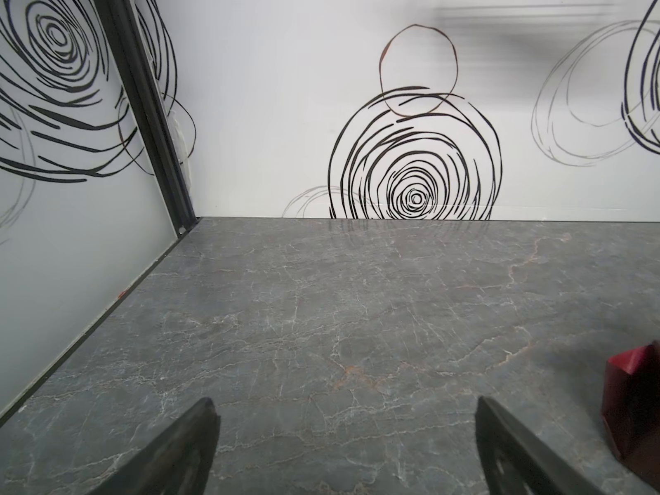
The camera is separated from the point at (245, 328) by 29.2 cm.
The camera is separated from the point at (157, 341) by 28.4 cm.
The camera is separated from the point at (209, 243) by 43.6 cm.
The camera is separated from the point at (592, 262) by 36.1 cm.
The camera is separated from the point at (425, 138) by 46.9 cm.
